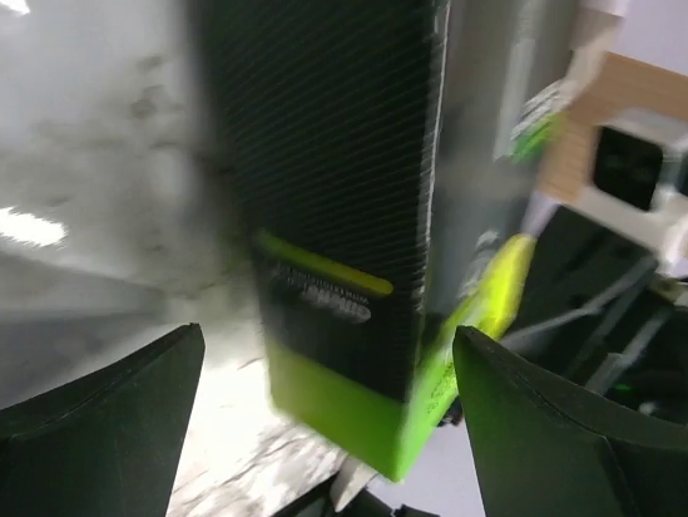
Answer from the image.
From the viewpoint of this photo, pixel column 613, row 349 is 24.0 cm away.
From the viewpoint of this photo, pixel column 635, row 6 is 67.9 cm away.
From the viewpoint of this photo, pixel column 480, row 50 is 10.0 cm away.
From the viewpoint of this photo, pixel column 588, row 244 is 24.4 cm away.
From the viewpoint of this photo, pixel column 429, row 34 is 8.6 cm away.
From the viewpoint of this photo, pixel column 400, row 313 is 12.4 cm away.
